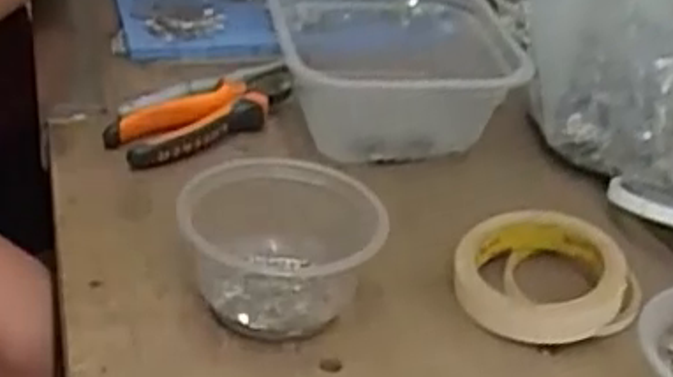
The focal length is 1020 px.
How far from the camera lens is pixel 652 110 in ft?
2.32

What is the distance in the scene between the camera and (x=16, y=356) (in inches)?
29.49

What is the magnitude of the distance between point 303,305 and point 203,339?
0.06 m

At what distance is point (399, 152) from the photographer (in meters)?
0.73

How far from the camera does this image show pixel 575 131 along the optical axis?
734mm

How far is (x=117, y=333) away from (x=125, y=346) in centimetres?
1.2

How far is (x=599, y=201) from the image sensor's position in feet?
2.37

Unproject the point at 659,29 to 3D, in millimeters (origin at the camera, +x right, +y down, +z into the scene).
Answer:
(222, -110, 707)

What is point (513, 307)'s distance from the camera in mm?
578

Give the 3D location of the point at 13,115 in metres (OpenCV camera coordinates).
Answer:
(-0.331, -0.075, 1.041)

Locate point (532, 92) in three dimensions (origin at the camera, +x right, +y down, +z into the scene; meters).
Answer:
(0.149, -0.073, 0.776)

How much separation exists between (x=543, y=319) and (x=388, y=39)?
0.37 m

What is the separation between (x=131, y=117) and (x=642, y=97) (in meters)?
0.36

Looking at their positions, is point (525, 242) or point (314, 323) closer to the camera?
point (314, 323)

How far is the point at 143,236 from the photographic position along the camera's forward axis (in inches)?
24.67

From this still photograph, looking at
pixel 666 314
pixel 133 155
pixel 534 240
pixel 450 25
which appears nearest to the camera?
pixel 666 314

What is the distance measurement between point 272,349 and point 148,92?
284mm

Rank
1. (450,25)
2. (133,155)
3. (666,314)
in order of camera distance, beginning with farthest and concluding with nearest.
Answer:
(450,25)
(133,155)
(666,314)

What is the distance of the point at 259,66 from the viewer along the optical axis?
0.80 metres

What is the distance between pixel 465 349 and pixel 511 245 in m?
0.09

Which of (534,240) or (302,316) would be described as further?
(534,240)

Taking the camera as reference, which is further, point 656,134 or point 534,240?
point 656,134

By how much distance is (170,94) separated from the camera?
758 mm
